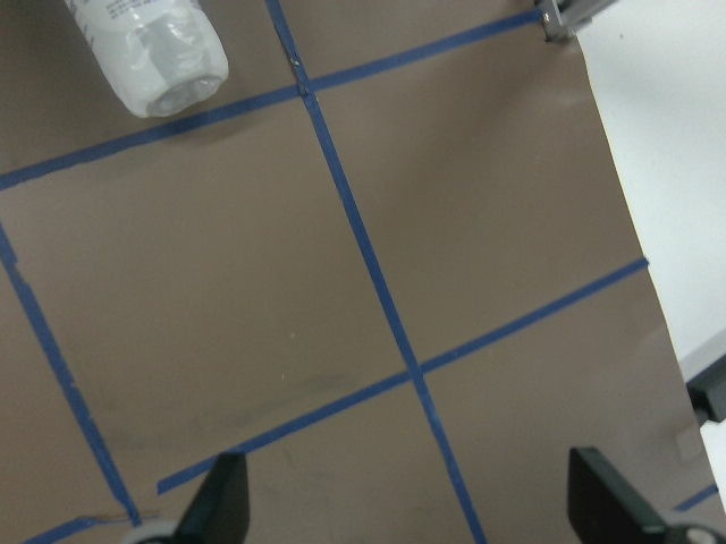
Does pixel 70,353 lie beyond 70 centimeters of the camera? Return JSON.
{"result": false}
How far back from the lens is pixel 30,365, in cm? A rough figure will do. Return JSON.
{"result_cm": 37}
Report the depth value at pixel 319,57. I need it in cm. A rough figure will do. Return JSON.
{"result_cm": 41}
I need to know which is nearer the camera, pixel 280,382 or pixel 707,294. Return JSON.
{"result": "pixel 280,382"}
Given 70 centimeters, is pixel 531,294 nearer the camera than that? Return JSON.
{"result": true}
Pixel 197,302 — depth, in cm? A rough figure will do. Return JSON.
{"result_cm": 39}
